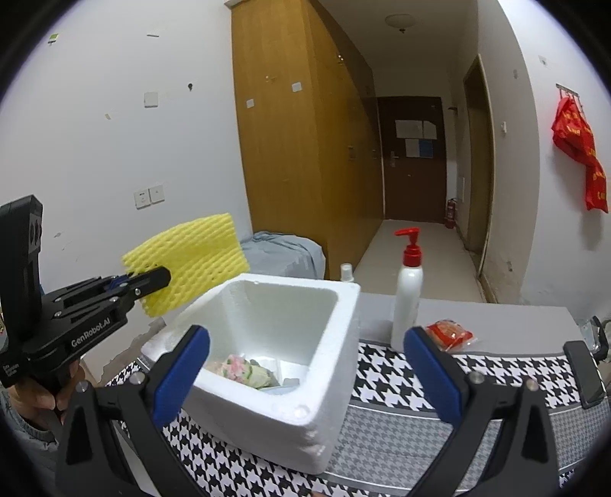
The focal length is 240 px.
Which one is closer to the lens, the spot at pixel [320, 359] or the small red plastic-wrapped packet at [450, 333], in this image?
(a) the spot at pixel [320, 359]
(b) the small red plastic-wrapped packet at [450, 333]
(a)
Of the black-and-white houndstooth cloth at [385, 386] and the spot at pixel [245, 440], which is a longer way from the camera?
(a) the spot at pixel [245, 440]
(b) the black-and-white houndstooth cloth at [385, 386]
(b)
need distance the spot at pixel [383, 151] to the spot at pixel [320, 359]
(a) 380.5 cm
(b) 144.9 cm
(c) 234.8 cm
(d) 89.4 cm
(a)
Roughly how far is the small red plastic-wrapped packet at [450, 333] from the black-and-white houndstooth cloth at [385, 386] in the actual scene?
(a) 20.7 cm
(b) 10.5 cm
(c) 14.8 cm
(c)
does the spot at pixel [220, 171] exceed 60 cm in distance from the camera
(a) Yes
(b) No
(a)
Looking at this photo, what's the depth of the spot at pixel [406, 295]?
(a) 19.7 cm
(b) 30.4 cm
(b)
